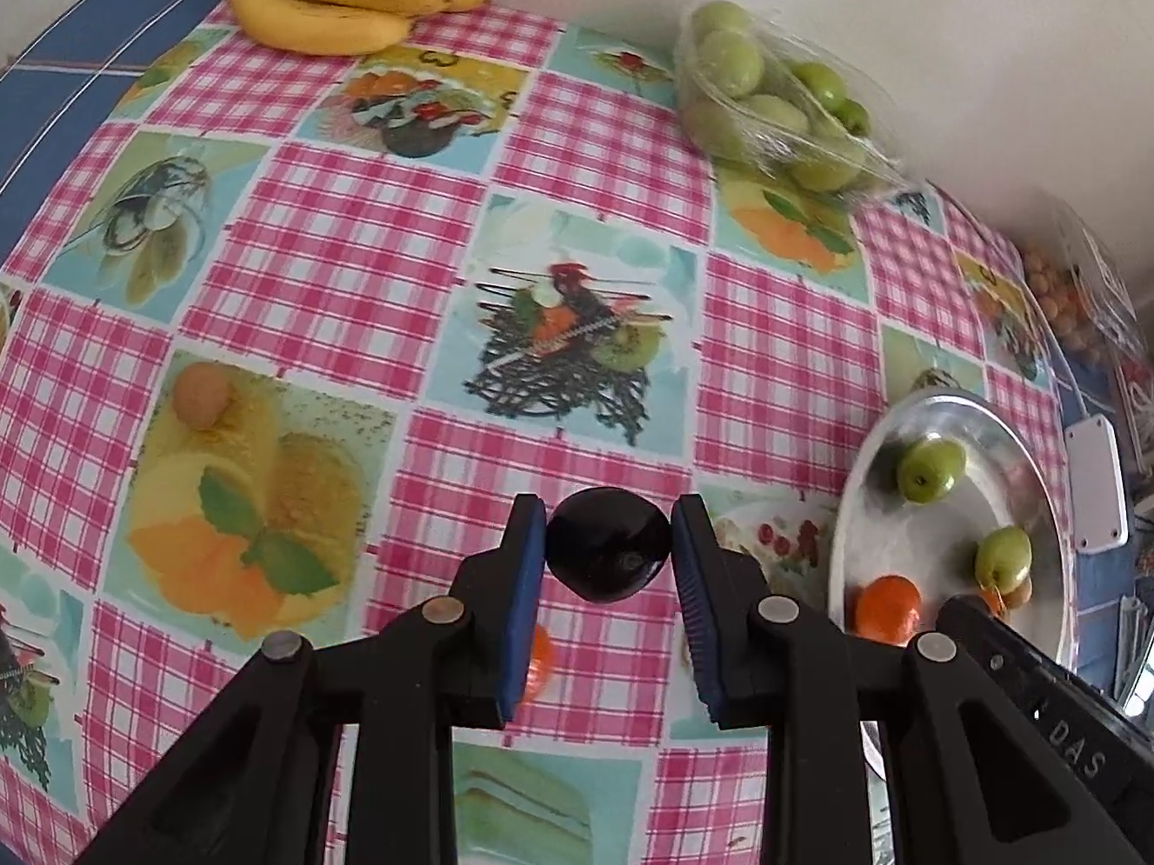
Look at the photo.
Is the small tan fruit seen at 202,394 lost if only the right half of the frame is kept?
yes
Which way does the dark cherry seen at 608,554 slide in the picture if it's pulled toward the small tan fruit seen at 202,394, right or left?
left
If you covered the half of the photo that doesn't show the part of the metal bowl seen at 865,463, which half would stay visible, right or left?
right
In a NumPy image array indexed as img[row, col] with row 0 at the top, is the row index of the small tan fruit seen at 202,394 smaller than that of the dark cherry seen at 608,554?
yes
